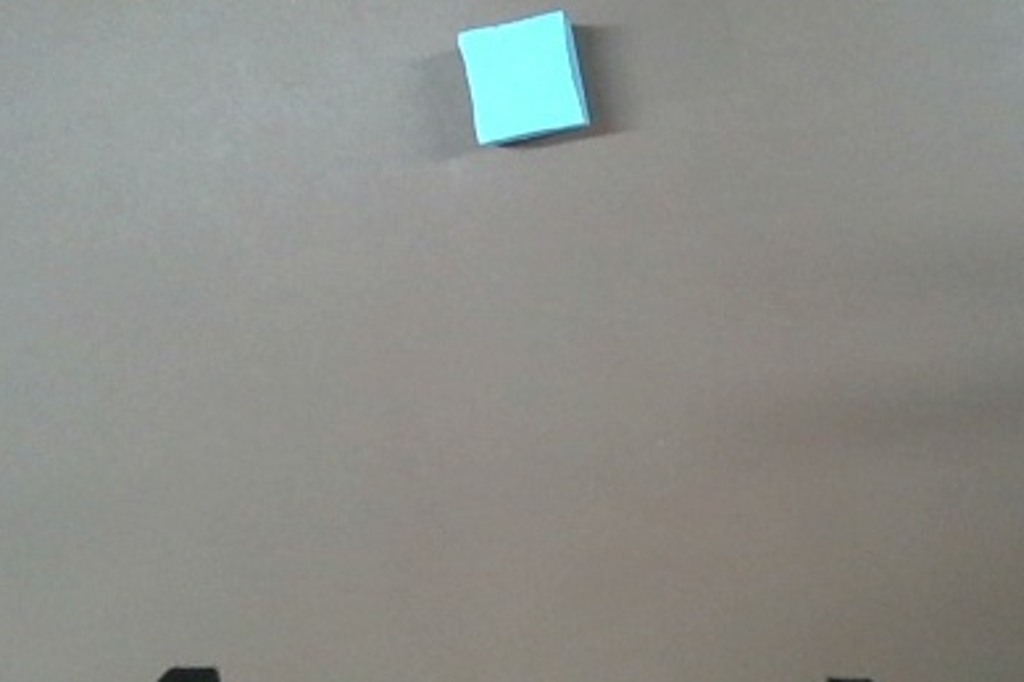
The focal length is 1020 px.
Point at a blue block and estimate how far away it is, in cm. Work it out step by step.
Location: (522, 77)
Edges: (513, 21), (536, 140)
Span in pixels = sqrt((536 - 513)^2 + (140 - 21)^2) = 121 px
True span: about 6.3 cm
Distance = focal length * true span / span in pixels = 1020 * 6.3 / 121 = 53.1 cm
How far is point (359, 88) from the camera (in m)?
0.607
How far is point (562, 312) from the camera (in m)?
0.627
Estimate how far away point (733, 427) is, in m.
0.636
